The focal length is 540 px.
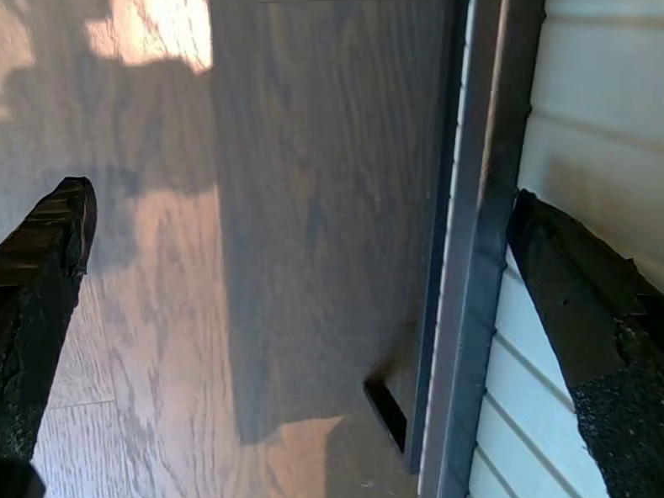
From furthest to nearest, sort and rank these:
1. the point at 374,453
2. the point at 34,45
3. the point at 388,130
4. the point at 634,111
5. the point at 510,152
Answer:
1. the point at 374,453
2. the point at 388,130
3. the point at 34,45
4. the point at 510,152
5. the point at 634,111

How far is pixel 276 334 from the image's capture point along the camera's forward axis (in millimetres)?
469

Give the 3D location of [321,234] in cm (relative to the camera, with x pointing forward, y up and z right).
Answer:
(44.2, 1.2, -1.1)

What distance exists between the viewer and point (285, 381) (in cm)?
49.2

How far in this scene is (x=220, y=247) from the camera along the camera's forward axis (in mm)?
420

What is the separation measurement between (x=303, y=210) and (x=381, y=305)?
12.0cm

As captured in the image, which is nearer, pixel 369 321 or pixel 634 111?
pixel 634 111

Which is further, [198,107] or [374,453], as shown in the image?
[374,453]

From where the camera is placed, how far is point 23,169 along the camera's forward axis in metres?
0.350

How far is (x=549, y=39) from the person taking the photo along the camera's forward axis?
0.450ft

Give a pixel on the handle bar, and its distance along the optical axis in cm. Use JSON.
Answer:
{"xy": [485, 182], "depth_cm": 15.3}

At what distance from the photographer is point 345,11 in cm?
37.8

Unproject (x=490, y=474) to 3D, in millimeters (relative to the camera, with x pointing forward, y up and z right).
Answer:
(185, -73, 50)

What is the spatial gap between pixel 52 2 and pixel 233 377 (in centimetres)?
32.5

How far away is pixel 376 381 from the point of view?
523 mm

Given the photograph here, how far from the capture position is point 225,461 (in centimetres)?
51.0

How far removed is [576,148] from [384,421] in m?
0.386

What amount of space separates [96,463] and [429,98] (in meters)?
0.425
